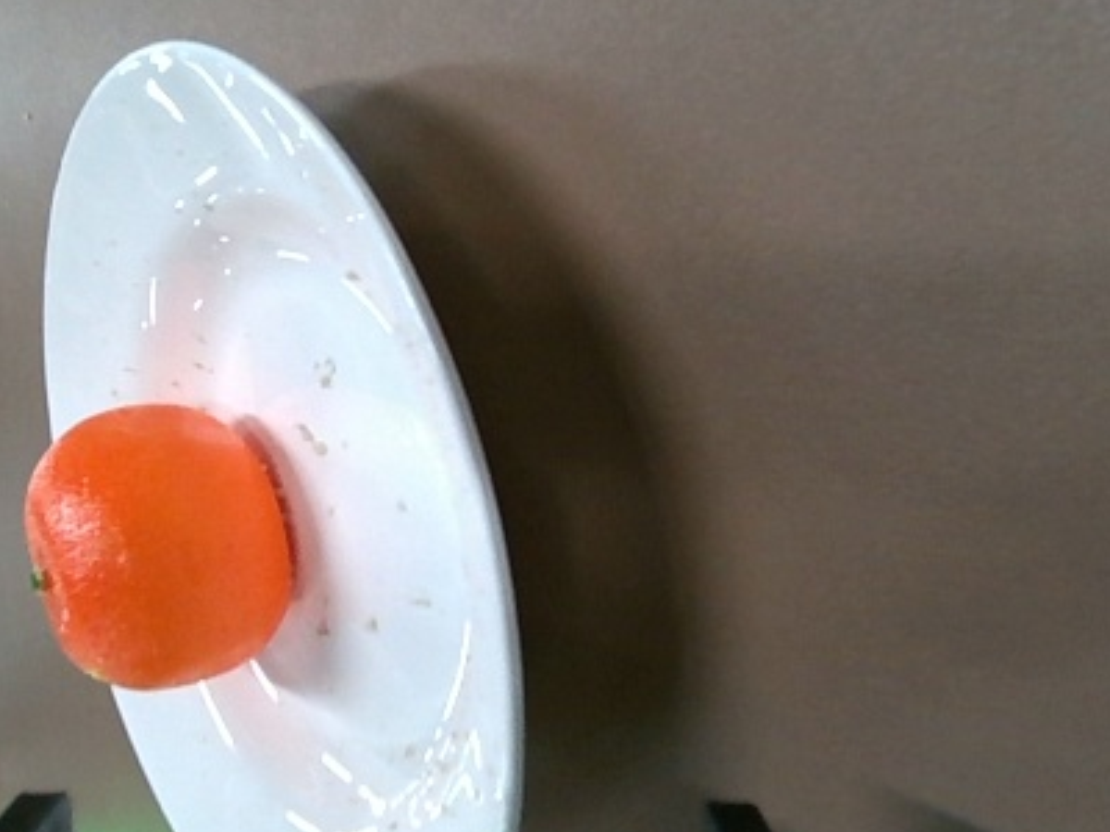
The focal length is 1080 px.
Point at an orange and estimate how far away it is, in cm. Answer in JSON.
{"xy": [159, 547], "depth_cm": 25.6}
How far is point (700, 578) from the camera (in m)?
0.182
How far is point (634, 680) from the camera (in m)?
0.200
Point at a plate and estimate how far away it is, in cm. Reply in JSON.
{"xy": [212, 206], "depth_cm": 26.1}
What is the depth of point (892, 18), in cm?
13.9
